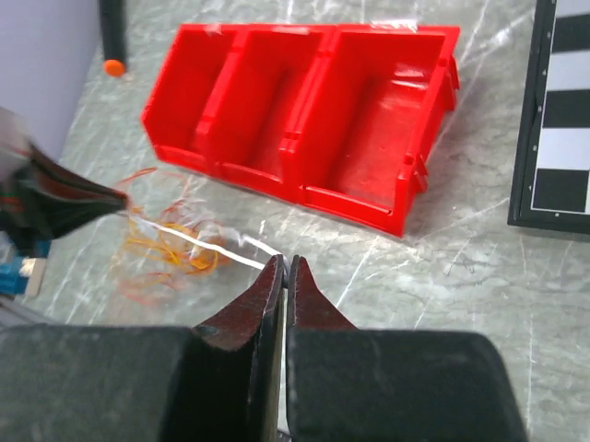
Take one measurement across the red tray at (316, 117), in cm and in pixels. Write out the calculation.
True size ≈ 18.1 cm
Edges: (272, 195), (324, 26)
Apparent size = √((324 − 272)² + (195 − 26)²) = 177 px
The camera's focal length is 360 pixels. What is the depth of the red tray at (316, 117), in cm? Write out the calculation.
Depth = focal length × true size / apparent size = 360 × 18.1 / 177 = 36.8 cm
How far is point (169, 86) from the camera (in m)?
0.480
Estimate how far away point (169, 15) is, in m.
0.639
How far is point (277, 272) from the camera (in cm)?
12.0
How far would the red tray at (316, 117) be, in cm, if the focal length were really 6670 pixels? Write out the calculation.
Depth = focal length × true size / apparent size = 6670 × 18.1 / 177 = 682.1 cm
